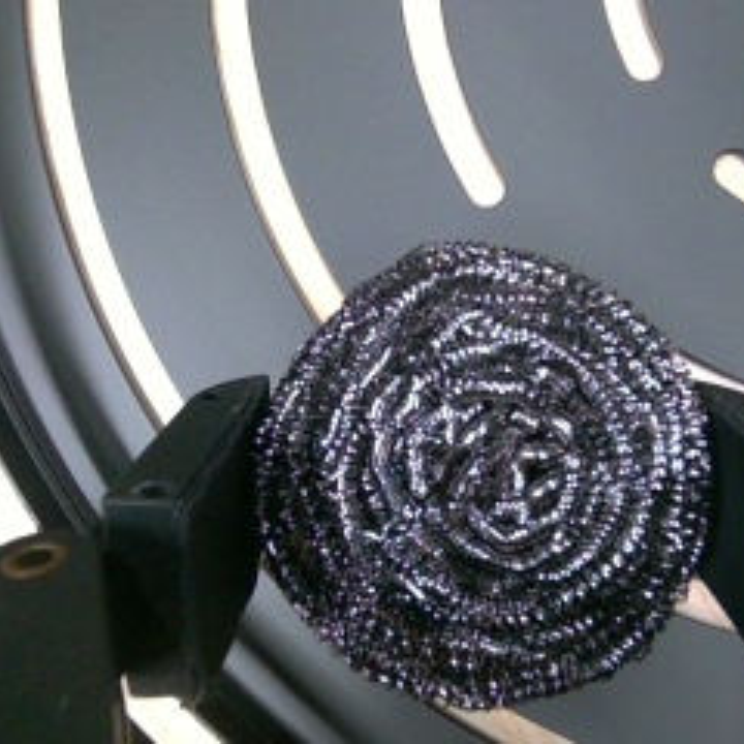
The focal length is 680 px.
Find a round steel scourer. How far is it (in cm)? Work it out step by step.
Position in the image: (485, 463)
Opposite edges: (293, 366), (676, 596)
Span in pixels = √((676 - 293)² + (596 - 366)²) = 447 px
Actual span ≈ 4.8 cm
Distance from the camera = focal length · actual span / span in pixels = 680 · 4.8 / 447 = 7.3 cm
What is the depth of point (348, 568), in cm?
7.0
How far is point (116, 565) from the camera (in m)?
0.064
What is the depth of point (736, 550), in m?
0.075
